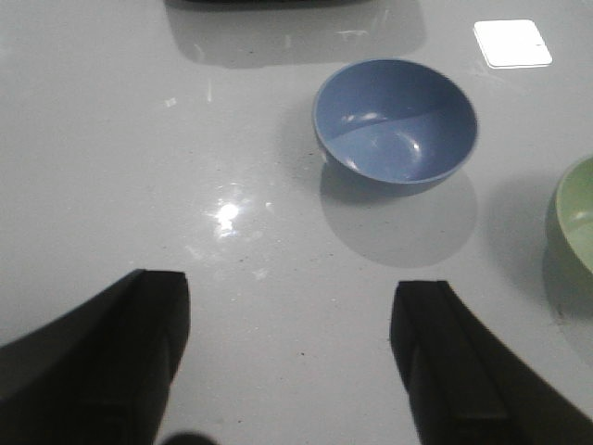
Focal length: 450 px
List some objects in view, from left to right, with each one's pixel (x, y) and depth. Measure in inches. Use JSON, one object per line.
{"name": "blue bowl", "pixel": [391, 121], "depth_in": 16.8}
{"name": "white square", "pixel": [511, 43], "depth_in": 19.9}
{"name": "green bowl", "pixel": [570, 214], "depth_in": 14.7}

